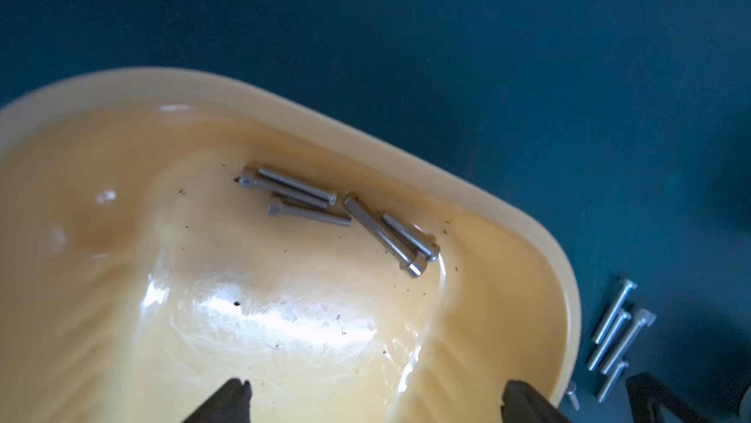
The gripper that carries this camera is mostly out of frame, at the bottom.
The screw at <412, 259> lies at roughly 14.0 centimetres from the camera.
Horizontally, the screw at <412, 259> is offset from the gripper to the right.
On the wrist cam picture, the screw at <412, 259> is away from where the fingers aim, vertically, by 1.4 centimetres up.
